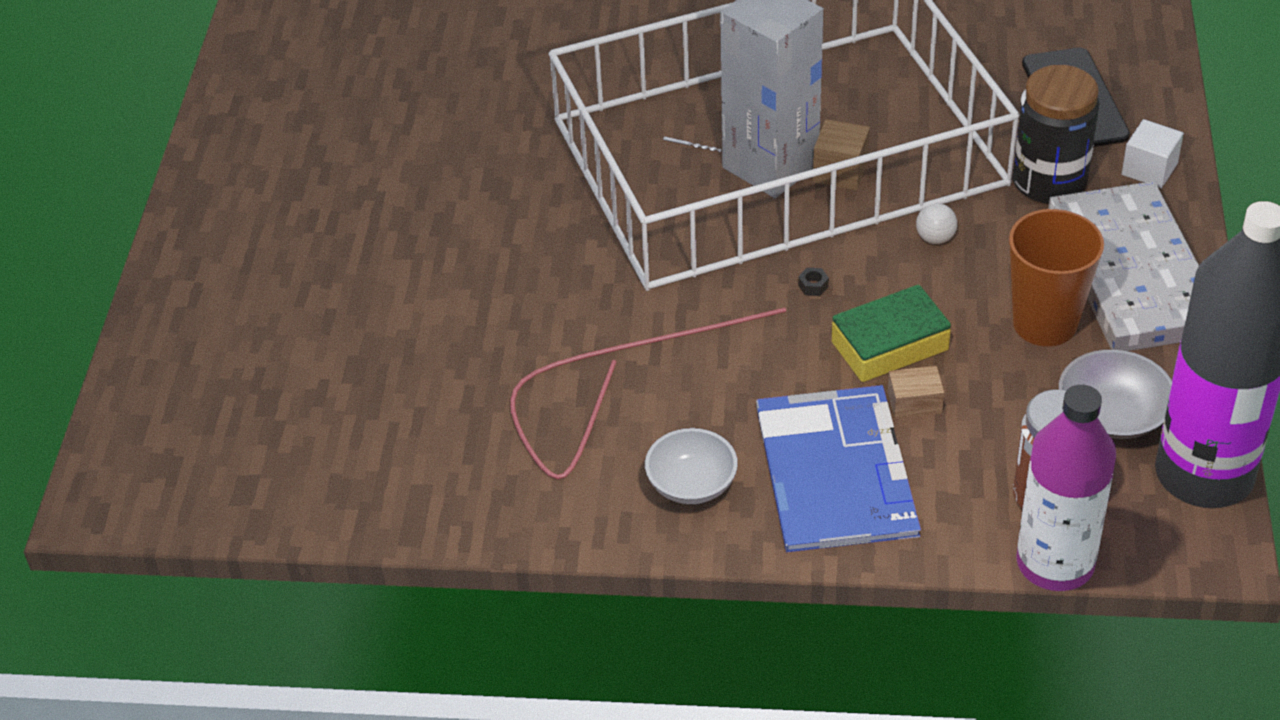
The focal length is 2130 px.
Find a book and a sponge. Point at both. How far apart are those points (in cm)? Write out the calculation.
Book: at (836, 469), depth ≈ 190.4 cm
Sponge: at (890, 332), depth ≈ 198.2 cm
Offset in the image plane ≈ 13.6 cm
Depth offset = 198.2 − 190.4 = 7.8 cm
Total distance = √(offset in the image plane² + depth offset²) = √(13.6² + 7.8²) = 15.7 cm
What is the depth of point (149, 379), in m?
2.03
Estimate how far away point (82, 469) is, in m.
1.95
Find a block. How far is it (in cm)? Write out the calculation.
Position in the image: (915, 392)
Opposite edges: (889, 395), (942, 389)
Span in pixels = √((942 − 889)² + (395 − 389)²) = 53 px
Real span ≈ 4.9 cm
Depth = focal length × real span ÷ span in pixels = 2130 × 4.9 ÷ 53 = 196.9 cm
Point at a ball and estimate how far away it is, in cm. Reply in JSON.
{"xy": [936, 223], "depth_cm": 208.2}
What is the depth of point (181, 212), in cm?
218.6
